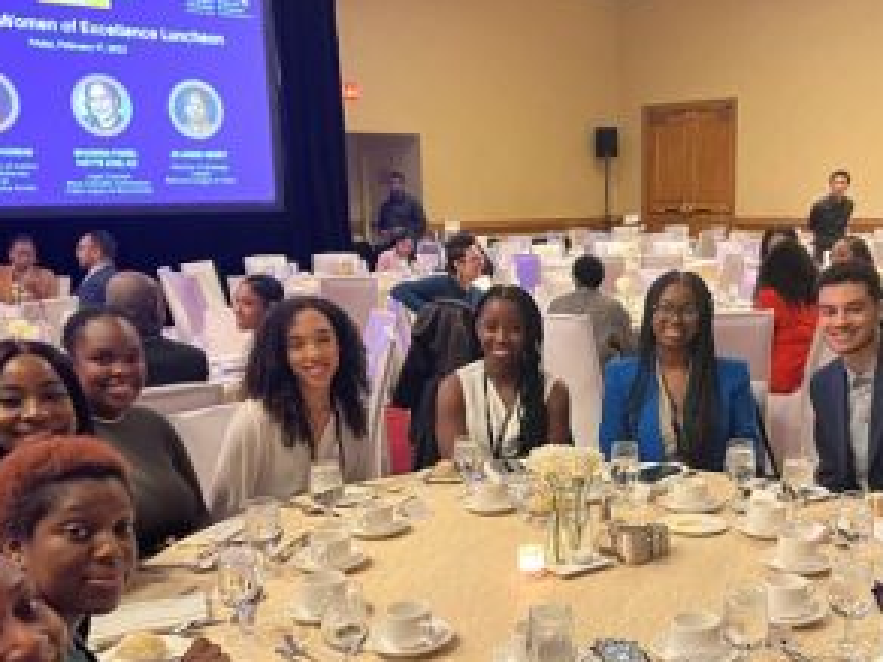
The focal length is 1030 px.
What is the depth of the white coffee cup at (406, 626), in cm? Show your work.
Endpoints: (381, 623), (430, 623)
Real span ≈ 9.3 cm
Span in the image = 430 - 381 = 49 px
Distance from the camera = focal length * real span / span in the image = 1030 * 9.3 / 49 = 195.5 cm
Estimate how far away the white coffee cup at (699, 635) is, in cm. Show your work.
Endpoints: (669, 635), (722, 635)
Real span ≈ 9.6 cm
Span in the image = 722 - 669 = 53 px
Distance from the camera = focal length * real span / span in the image = 1030 * 9.6 / 53 = 186.6 cm
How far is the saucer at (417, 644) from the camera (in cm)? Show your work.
Endpoints: (366, 646), (456, 634)
Real span ≈ 17.2 cm
Span in the image = sqrt((456 - 366)^2 + (646 - 634)^2) = 91 px
Distance from the camera = focal length * real span / span in the image = 1030 * 17.2 / 91 = 194.7 cm
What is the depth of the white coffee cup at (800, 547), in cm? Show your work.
Endpoints: (773, 559), (827, 559)
Real span ≈ 12.0 cm
Span in the image = 827 - 773 = 54 px
Distance from the camera = focal length * real span / span in the image = 1030 * 12.0 / 54 = 228.9 cm
